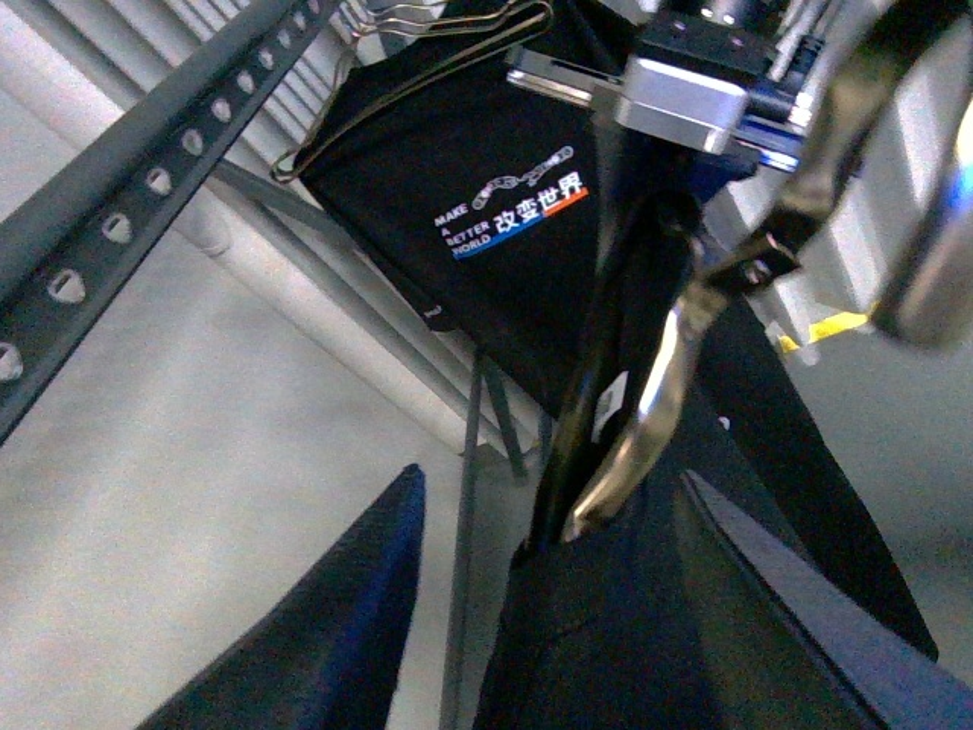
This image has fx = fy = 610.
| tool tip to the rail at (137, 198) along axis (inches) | 12 |
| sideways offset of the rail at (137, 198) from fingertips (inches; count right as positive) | -9 |
